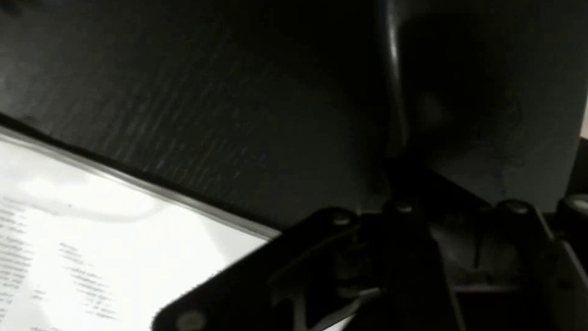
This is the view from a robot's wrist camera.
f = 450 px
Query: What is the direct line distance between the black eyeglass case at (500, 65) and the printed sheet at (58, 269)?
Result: About 21.6 centimeters.
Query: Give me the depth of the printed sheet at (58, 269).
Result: About 22.9 centimeters.
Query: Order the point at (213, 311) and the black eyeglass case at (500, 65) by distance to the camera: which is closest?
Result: The point at (213, 311).
